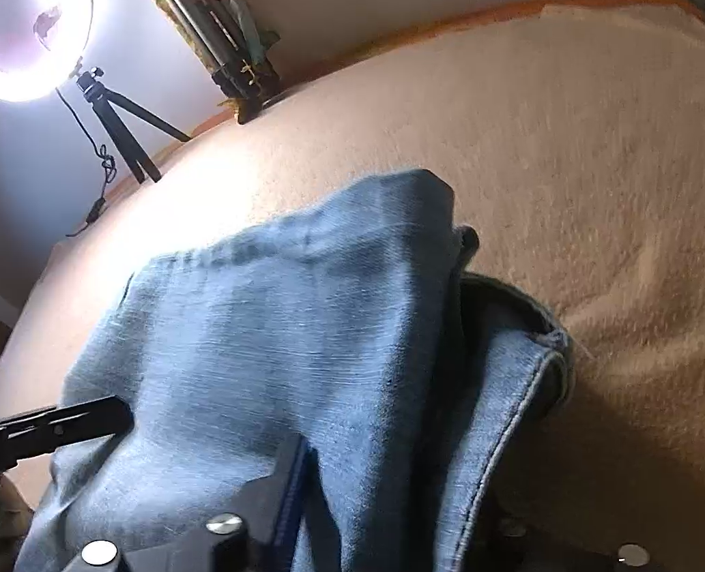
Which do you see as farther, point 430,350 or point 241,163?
point 241,163

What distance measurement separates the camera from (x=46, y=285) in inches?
23.97

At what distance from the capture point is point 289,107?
16.94 inches

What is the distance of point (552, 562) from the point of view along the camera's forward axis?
5.9 centimetres

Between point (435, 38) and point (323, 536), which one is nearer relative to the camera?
point (323, 536)

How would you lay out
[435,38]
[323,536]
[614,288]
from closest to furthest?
[323,536]
[614,288]
[435,38]

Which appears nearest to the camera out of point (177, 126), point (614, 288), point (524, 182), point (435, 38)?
point (614, 288)

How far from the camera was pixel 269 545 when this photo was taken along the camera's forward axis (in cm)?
6.9

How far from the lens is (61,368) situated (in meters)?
0.359

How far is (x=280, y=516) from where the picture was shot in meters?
0.077

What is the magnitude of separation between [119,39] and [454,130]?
0.574 meters

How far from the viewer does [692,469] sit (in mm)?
93

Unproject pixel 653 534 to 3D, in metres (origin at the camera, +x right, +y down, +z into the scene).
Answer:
(0.094, 0.073, 0.088)

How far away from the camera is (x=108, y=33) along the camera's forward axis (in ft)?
1.610

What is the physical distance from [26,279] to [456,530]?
1.591 m

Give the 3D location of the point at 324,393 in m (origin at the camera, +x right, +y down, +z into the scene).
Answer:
(-0.008, 0.030, 0.116)

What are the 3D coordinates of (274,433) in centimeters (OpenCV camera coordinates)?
(-2.5, 4.6, 12.4)

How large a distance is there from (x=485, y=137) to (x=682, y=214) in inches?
4.98

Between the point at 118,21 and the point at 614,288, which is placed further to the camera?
the point at 118,21

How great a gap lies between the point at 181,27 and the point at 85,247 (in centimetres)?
35.7

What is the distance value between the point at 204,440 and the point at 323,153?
24.2 centimetres

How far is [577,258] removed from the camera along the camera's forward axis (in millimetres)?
163

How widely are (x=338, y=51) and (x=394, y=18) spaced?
87 mm
